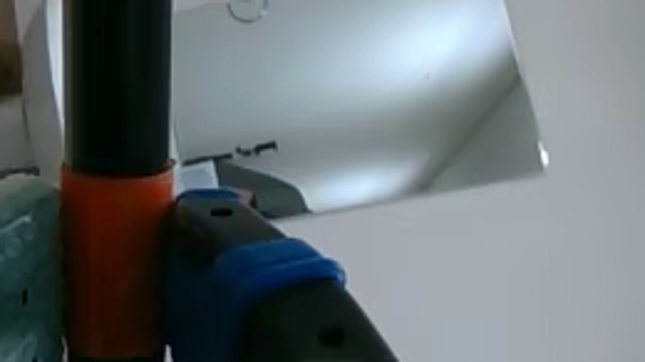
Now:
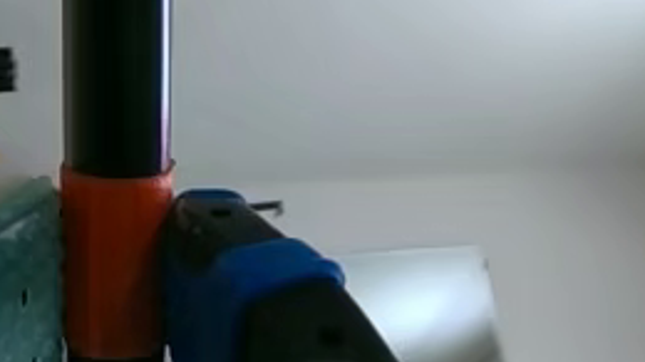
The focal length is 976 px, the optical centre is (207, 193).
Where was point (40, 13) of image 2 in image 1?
out of view
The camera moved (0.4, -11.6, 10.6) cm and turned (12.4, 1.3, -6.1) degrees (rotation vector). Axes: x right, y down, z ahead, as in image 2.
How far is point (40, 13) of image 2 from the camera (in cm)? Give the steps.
Match in image 1: out of view, so can't triangulate
Estimated depth ≈ 182.5 cm
